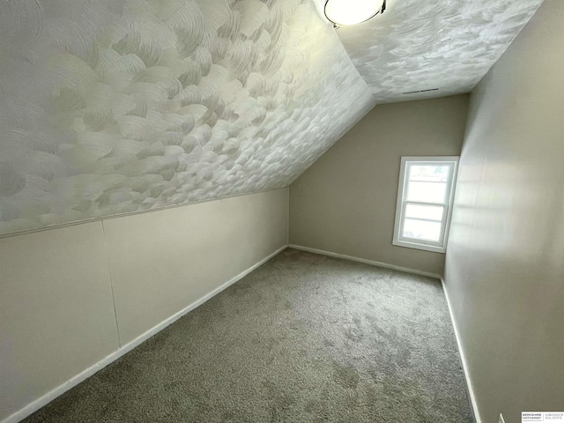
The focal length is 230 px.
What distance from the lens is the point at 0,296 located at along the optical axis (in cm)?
117

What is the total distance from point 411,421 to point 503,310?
31.7 inches

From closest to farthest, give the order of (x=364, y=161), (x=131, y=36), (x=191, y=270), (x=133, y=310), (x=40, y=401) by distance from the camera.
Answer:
(x=131, y=36)
(x=40, y=401)
(x=133, y=310)
(x=191, y=270)
(x=364, y=161)

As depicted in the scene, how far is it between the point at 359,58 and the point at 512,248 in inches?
61.6

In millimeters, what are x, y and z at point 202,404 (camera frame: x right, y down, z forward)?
(-483, 1165, 1376)

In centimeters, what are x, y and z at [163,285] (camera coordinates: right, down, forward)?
(-104, 65, 200)

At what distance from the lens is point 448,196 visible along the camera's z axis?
284cm

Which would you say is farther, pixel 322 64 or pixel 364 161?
pixel 364 161

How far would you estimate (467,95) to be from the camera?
8.31ft

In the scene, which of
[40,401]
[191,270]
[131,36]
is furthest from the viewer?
[191,270]

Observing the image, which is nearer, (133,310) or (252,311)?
(133,310)

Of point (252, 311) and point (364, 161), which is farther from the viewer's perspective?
point (364, 161)

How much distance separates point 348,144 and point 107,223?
297 centimetres

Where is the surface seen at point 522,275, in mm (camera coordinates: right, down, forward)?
(1063, 283, 1007)

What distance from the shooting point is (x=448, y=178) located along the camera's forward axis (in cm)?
282

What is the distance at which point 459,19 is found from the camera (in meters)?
1.28

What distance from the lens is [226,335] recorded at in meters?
1.94

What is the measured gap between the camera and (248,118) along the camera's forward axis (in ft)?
4.99

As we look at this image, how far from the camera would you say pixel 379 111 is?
119 inches

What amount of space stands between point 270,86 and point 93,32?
0.91 metres

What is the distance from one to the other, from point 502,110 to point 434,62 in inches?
27.0

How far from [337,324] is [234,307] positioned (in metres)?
1.03

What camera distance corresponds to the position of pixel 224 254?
2.66 m
